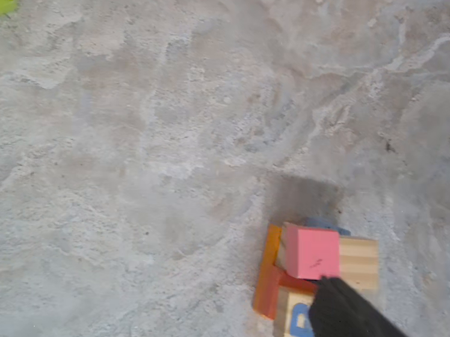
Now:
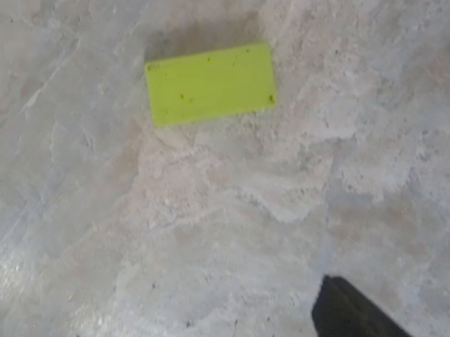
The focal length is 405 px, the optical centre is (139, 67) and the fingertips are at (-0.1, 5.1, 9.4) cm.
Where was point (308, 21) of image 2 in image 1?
out of view
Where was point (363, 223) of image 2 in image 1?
[104, 75]
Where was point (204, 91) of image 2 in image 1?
out of view
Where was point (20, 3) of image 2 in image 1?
out of view
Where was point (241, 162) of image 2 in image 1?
[8, 54]
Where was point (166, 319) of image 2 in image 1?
out of view
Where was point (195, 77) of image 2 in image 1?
out of view
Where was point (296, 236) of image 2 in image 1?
[60, 96]
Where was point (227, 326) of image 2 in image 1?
[25, 179]
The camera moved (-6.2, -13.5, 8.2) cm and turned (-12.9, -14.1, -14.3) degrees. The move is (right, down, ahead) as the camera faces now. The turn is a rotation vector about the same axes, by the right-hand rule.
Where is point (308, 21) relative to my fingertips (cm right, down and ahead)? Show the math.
Match in image 1: out of view, so can't triangulate
Estimated depth ≈ 20.5 cm
Right of the camera ≈ 8.6 cm
Down from the camera ≈ -2.1 cm
From the fingertips = (right, down, depth) - fingertips = (8.6, -2.1, 20.5) - (-0.1, 5.1, 9.4) = (8.7, -7.2, 11.1) cm
Between the fingers? no
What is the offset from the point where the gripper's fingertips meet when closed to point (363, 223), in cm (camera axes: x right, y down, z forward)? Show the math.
Match in image 1: (104, 75)
Lens distortion: small
Corrected for the turn = (104, 75) rotated by (12.9, 14.1, 14.3) degrees = (215, -14)
Shift in y = -14 - 223 = -237 px
Pixels from centre = -14 - 67 = -81 px
Depth = (focal length × move down - pixels from centre × move ahead) / shift = (405 × (-13.5) - (-81) × 8.2) / (-237) = (-5467.5 - (-664.2)) / (-237) = -4803.3 / (-237) = 20.3 cm
Right of the camera ≈ 11.3 cm
Down from the camera ≈ 7.3 cm
From the fingertips = (right, down, depth) - fingertips = (11.3, 7.3, 20.3) - (-0.1, 5.1, 9.4) = (11.4, 2.2, 10.9) cm
Between the fingers? no
